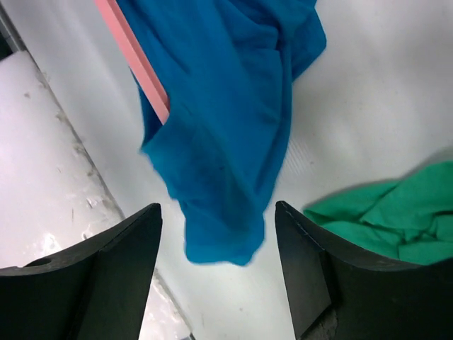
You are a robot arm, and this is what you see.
Cutting the print down the middle and keeping only the left piece, would you still have most of the pink bar near [140, 66]?
1) no
2) yes
2) yes
Suppose a toy car drives from the pink bar near [140, 66] straight to the photo's right side. Does it have to cross the middle of the photo?
1) no
2) yes
2) yes
